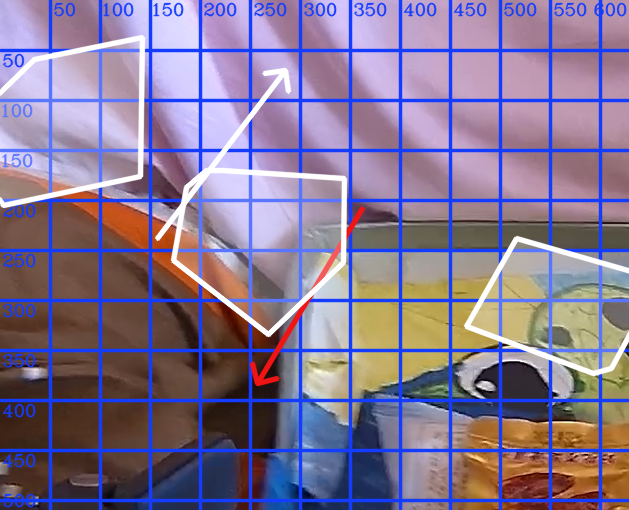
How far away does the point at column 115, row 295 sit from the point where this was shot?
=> Around 10 in.
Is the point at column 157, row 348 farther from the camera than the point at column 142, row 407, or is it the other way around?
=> Probably the point at column 157, row 348.
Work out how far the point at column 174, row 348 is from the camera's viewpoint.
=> Looks like 10 in.
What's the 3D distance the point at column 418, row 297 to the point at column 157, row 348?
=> Close to 5 in.
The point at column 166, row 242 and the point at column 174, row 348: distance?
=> Approximately 2 in.
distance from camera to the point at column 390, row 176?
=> It's 13 in away.
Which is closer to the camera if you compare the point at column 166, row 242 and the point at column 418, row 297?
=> I'd say the point at column 166, row 242.
